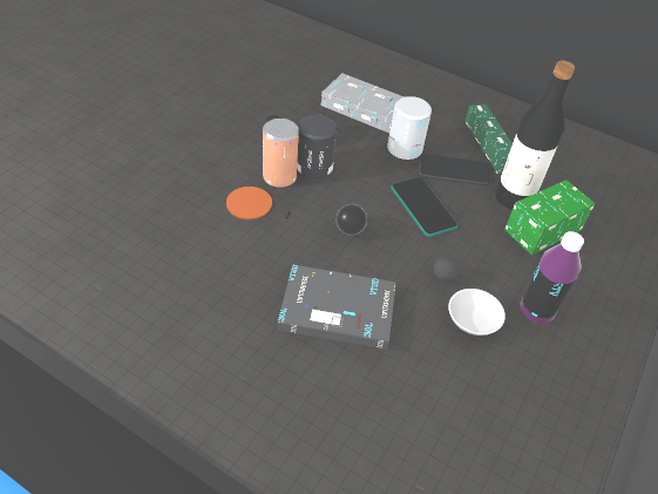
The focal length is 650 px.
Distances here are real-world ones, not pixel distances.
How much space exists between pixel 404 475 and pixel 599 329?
0.438 meters

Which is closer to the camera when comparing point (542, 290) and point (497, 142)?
point (542, 290)

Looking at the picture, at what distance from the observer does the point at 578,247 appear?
0.973 meters

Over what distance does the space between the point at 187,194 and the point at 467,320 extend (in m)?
0.568

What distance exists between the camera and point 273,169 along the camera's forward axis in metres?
1.230

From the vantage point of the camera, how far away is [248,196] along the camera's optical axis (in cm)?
123.8

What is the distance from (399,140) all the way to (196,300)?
1.743ft

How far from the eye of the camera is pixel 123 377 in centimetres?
97.0

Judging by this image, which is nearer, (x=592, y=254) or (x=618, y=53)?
(x=592, y=254)

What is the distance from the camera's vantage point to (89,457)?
3.020ft

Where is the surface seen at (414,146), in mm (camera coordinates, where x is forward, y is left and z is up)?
(1321, -174, 205)

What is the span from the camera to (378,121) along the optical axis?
1399 millimetres

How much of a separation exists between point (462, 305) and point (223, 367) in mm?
408

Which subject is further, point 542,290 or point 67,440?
point 542,290

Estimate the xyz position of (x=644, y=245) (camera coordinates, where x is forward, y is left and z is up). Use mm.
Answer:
(1233, -596, 2)

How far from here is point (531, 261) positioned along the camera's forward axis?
3.890 feet

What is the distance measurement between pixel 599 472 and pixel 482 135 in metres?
0.720

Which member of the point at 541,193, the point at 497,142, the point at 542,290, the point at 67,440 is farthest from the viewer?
the point at 497,142

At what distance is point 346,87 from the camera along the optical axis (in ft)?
4.739

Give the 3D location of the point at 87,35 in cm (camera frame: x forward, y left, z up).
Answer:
(157.5, 58.6, 51.2)

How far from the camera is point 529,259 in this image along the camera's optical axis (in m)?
1.187

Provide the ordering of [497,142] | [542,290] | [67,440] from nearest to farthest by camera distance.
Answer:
[67,440], [542,290], [497,142]

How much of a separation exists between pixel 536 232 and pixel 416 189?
0.246 metres
